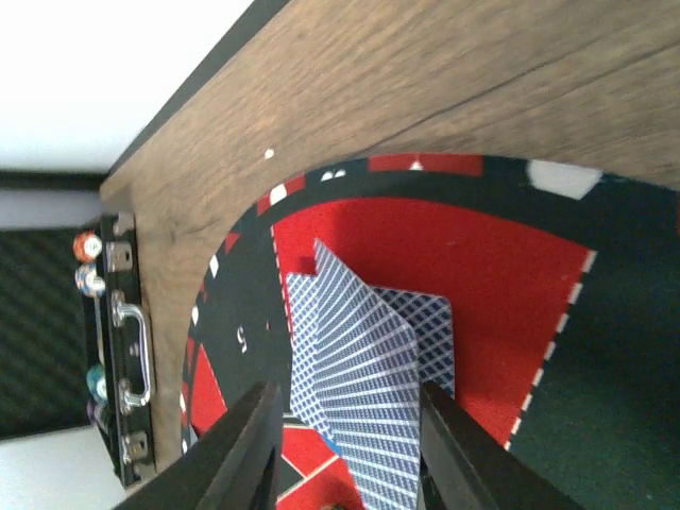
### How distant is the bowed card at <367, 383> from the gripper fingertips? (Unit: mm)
27 mm.

